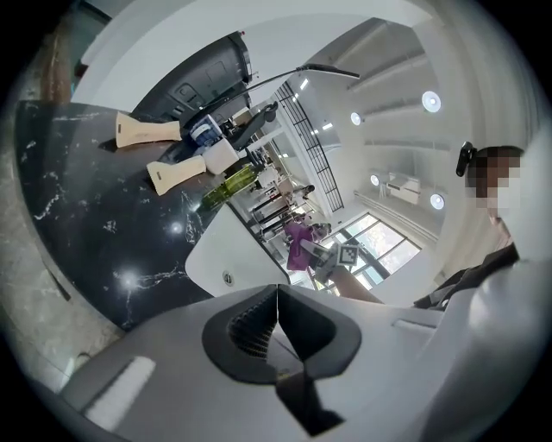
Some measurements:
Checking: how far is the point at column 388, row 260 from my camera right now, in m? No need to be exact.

3.43 m.

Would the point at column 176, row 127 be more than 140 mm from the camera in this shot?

Yes.

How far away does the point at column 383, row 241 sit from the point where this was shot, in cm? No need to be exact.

395 cm.

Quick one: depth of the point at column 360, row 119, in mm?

3577 mm.

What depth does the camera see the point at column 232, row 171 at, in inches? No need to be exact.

48 in.

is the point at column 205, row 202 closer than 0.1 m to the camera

No.

